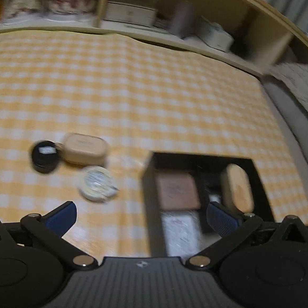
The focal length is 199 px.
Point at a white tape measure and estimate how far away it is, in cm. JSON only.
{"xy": [96, 183], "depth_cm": 27.2}
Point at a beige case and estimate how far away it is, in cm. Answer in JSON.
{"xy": [85, 148], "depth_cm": 27.6}
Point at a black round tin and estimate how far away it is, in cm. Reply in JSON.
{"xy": [44, 155], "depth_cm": 26.6}
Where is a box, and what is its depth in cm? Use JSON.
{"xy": [148, 175], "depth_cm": 27.5}
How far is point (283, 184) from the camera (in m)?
0.39
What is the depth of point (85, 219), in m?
0.25
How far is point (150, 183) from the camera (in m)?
0.27
